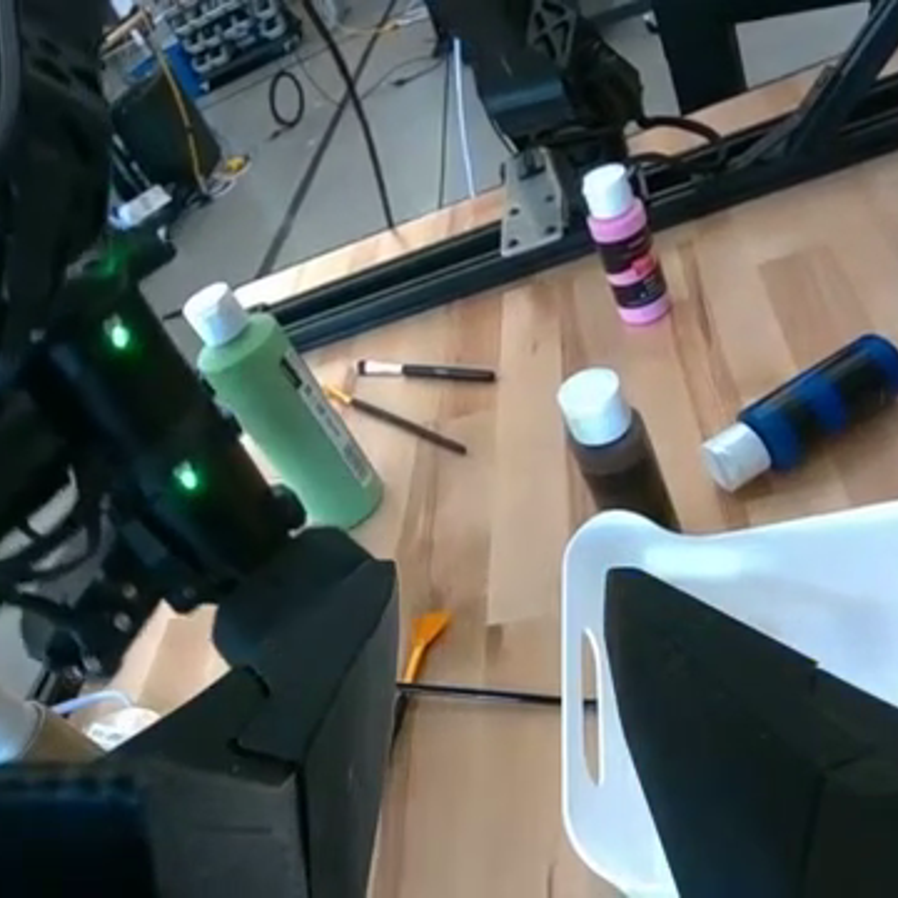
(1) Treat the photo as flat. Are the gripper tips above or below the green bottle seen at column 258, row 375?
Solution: The gripper tips appear below the green bottle seen at column 258, row 375 in the photo.
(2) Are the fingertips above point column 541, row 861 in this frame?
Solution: Yes.
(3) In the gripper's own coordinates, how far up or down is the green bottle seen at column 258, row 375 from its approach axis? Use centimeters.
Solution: The gripper should go 5.0 centimeters down.
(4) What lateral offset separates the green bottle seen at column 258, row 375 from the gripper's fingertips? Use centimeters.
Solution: 10.2 centimeters to the left, roughly.
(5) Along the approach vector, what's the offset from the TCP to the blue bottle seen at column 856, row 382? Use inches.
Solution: 10.5 inches more.
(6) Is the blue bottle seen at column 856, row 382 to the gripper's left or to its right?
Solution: Right, as far as I can tell.
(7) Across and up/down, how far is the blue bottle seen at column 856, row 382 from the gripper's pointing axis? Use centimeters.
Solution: It's 18.7 centimeters to the right and 4.0 centimeters down.
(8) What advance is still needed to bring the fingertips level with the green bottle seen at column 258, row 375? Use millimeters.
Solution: 320 millimeters along the approach axis.
